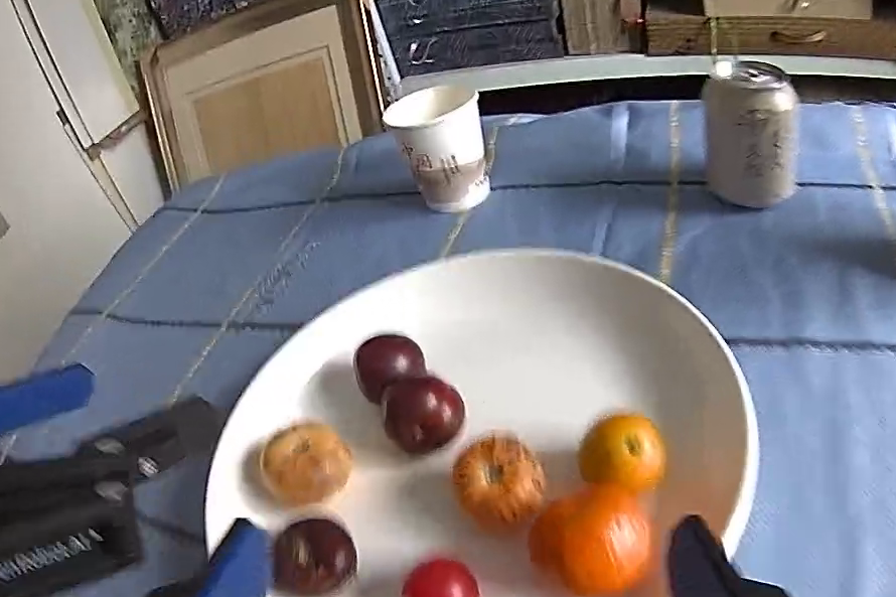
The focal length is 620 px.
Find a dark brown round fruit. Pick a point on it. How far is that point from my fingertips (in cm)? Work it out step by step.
Where the fingertips would meet: at (477, 533), depth: about 12.9 cm
Dark brown round fruit: at (425, 414), depth: about 28.3 cm
Ahead = object depth - fingertip depth = 28.3 - 12.9 = 15.4 cm
Right of the fingertips: about -2.2 cm
Down from the fingertips: about -1.3 cm
Distance = sqrt(ahead^2 + right^2 + down^2) = sqrt(15.4^2 + (-2.2)^2 + (-1.3)^2) = 15.6 cm
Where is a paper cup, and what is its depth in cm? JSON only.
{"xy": [436, 123], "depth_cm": 41.1}
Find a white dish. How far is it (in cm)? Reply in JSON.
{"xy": [548, 341], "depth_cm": 33.6}
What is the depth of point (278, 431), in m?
0.29
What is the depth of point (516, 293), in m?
0.35
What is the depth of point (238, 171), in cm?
63.2
